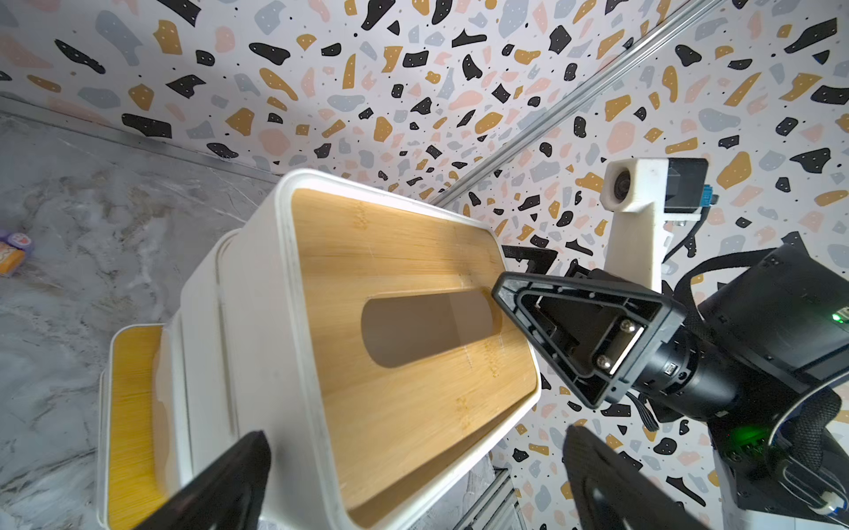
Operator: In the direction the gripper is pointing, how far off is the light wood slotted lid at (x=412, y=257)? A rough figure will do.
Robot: 8cm
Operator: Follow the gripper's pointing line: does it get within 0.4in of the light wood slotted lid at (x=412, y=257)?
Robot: No
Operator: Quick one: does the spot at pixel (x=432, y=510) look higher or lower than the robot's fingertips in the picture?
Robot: Lower
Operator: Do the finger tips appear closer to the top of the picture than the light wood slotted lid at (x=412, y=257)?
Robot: No
